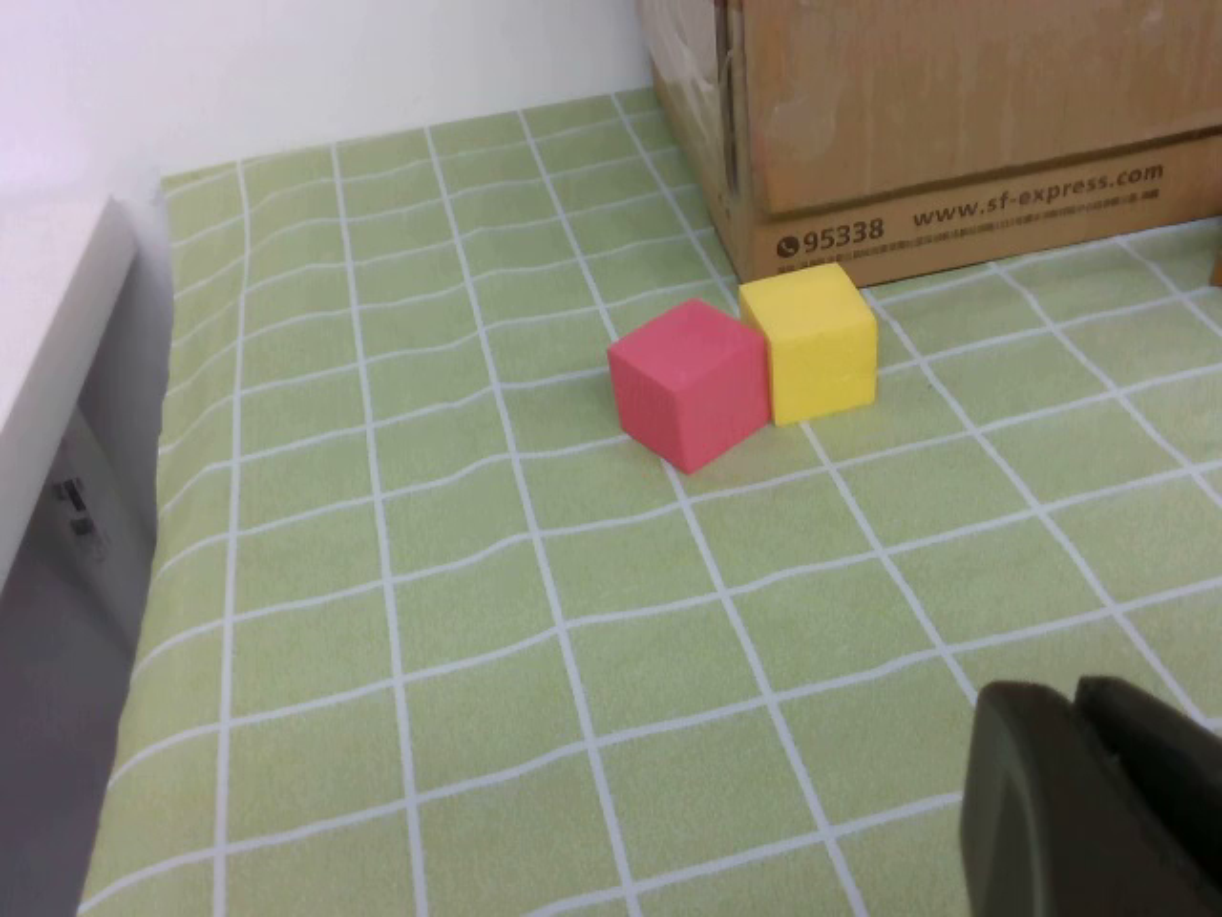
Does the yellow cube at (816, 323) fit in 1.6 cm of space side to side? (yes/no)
no
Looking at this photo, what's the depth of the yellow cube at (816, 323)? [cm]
About 37 cm.
